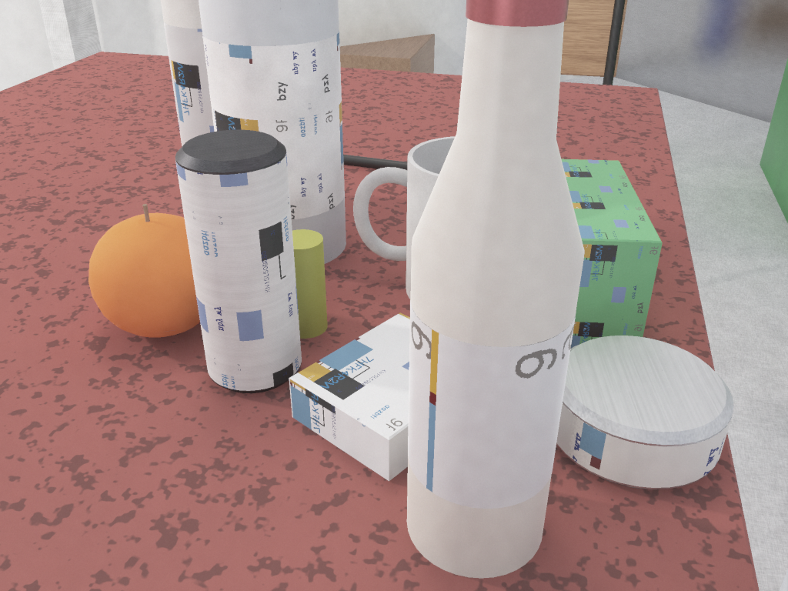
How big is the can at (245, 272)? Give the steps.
Physical size: about 13.8 cm
Edges: (227, 130), (260, 391)
Size in the image = sqrt((260 - 227)^2 + (391 - 130)^2) = 263 px
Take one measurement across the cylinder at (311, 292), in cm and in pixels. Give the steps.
Physical size: about 6.5 cm
Edges: (307, 229), (314, 336)
Size in the image = sqrt((314 - 307)^2 + (336 - 229)^2) = 107 px
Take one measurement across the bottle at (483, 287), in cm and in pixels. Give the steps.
Physical size: about 5.7 cm
Edges: (411, 286), (578, 290)
Size in the image = sqrt((578 - 411)^2 + (290 - 286)^2) = 167 px
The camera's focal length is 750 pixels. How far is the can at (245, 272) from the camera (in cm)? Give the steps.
Distance from the camera = focal length * physical size / size in the image = 750 * 13.8 / 263 = 39.4 cm
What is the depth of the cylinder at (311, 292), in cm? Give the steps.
Distance from the camera = focal length * physical size / size in the image = 750 * 6.5 / 107 = 45.6 cm
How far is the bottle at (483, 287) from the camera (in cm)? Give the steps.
Distance from the camera = focal length * physical size / size in the image = 750 * 5.7 / 167 = 25.6 cm
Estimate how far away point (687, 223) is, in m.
2.639
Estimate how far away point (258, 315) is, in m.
0.383
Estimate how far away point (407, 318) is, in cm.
42.7
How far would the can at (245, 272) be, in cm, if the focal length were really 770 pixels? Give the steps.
Distance from the camera = focal length * physical size / size in the image = 770 * 13.8 / 263 = 40.4 cm
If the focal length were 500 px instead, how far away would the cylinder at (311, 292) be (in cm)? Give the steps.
Distance from the camera = focal length * physical size / size in the image = 500 * 6.5 / 107 = 30.4 cm
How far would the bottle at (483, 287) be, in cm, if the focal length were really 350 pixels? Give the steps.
Distance from the camera = focal length * physical size / size in the image = 350 * 5.7 / 167 = 11.9 cm
